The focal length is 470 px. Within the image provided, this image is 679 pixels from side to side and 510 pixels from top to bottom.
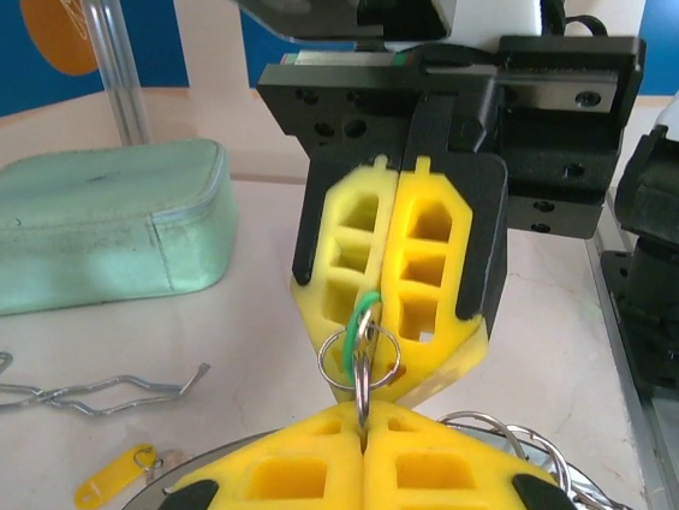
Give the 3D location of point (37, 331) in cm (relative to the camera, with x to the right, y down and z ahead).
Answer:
(-27.0, 6.8, 43.0)

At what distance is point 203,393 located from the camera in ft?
1.149

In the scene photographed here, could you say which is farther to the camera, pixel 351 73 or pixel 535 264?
pixel 535 264

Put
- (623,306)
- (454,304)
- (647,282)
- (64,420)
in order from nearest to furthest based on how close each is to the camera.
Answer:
(454,304) < (64,420) < (647,282) < (623,306)

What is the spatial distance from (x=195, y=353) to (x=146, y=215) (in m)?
0.133

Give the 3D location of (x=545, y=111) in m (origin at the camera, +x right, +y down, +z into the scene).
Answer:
(0.056, -0.039, 0.125)

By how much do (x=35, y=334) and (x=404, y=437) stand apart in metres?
0.449

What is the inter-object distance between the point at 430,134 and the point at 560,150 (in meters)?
0.041

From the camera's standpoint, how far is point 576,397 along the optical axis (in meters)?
0.322

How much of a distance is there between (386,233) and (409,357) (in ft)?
0.100

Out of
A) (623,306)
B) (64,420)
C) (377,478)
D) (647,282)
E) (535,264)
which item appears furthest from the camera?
(535,264)

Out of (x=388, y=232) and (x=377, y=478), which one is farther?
(x=388, y=232)

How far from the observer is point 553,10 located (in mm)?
151

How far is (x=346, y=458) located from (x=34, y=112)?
0.796m

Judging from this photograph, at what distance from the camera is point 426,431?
77mm

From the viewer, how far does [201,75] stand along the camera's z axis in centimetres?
77.6

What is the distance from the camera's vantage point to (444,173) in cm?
11.3

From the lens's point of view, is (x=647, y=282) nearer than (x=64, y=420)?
No

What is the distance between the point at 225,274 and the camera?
1.633ft

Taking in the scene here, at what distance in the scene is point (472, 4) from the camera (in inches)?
4.07

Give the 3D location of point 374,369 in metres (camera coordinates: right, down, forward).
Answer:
(0.009, 0.028, 0.115)

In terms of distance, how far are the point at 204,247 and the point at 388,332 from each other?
0.376 m

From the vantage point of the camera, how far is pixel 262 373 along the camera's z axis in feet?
1.199
